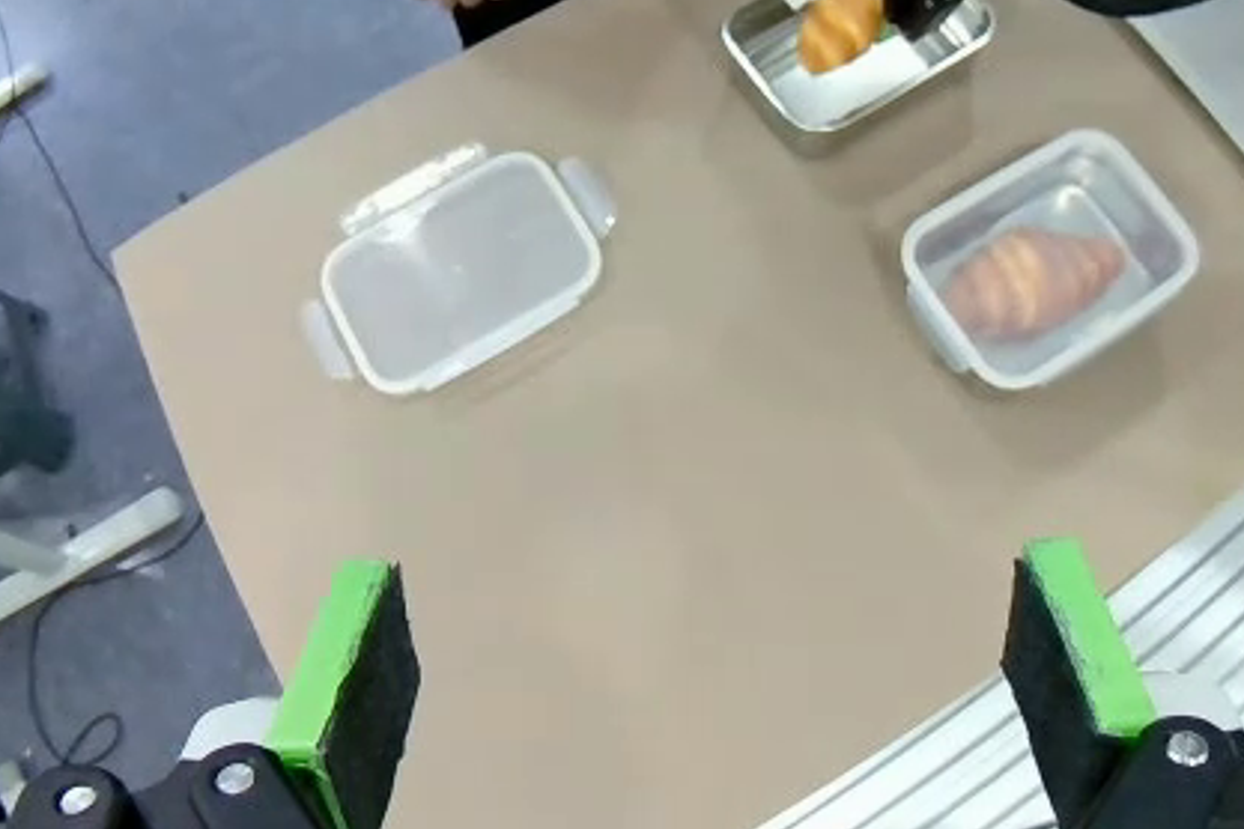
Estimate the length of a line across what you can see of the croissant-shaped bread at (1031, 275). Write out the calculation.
True size ≈ 7.4 cm
Edges: (1003, 237), (1065, 321)
Size in pixels = √((1065 − 1003)² + (321 − 237)²) = 104 px
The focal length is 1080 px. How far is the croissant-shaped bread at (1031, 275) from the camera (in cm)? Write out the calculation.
Distance = focal length × true size / size in pixels = 1080 × 7.4 / 104 = 76.8 cm
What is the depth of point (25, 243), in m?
1.765
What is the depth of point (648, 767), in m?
0.624
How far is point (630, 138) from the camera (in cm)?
79.6
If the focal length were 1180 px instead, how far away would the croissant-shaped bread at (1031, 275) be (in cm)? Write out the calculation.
Distance = focal length × true size / size in pixels = 1180 × 7.4 / 104 = 84.0 cm
